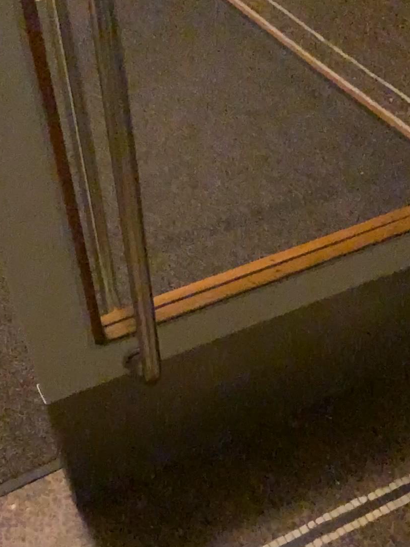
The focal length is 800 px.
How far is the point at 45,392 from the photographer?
1.25 metres

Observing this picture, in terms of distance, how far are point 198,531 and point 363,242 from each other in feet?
1.98

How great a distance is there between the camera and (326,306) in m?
1.42

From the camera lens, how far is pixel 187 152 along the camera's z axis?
7.60 ft

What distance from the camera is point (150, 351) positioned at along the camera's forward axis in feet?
3.87

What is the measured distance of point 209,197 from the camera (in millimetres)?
2157

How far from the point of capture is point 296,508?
4.82 ft

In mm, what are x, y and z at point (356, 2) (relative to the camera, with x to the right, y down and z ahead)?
(556, -995, 2976)

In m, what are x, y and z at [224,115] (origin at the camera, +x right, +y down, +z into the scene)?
(0.06, -0.48, 2.46)

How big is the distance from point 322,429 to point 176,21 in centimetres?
187

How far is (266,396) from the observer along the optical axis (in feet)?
5.03

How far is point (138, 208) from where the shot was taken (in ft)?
3.89

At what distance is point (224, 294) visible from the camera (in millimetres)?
1324

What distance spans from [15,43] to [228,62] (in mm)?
1889

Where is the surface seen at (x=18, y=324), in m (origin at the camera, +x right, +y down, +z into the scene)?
(-0.27, 0.07, 1.13)

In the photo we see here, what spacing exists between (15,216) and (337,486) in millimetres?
842
